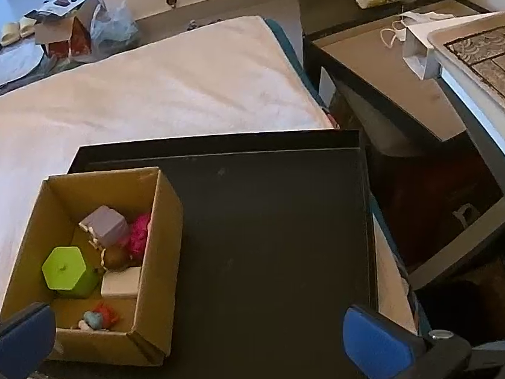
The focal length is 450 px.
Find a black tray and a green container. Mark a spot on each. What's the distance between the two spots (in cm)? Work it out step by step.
Black tray: at (276, 239), depth ≈ 54.3 cm
Green container: at (65, 270), depth ≈ 51.4 cm
Offset across the image ≈ 25.5 cm
Depth offset = 54.3 - 51.4 = 2.9 cm
Distance = sqrt(offset across the image^2 + depth offset^2) = sqrt(25.5^2 + 2.9^2) = 25.7 cm
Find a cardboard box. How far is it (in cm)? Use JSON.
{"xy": [140, 341], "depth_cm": 41.7}
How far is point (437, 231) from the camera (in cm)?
84.5
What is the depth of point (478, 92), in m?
0.315
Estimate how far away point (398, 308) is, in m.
0.447
